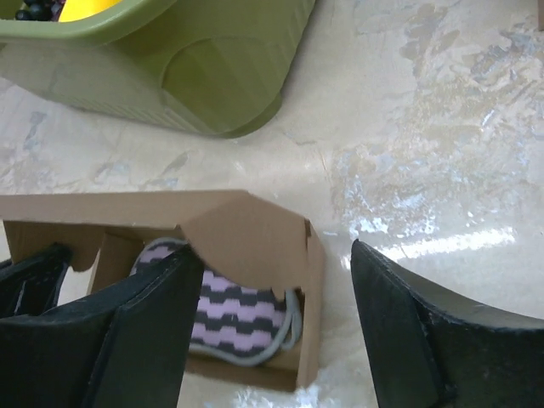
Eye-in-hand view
Question: In this image, is the cardboard near [106, 234] less than 40 centimeters from the tips of the fingers? Write 1 for yes and 0 for no.
Answer: 1

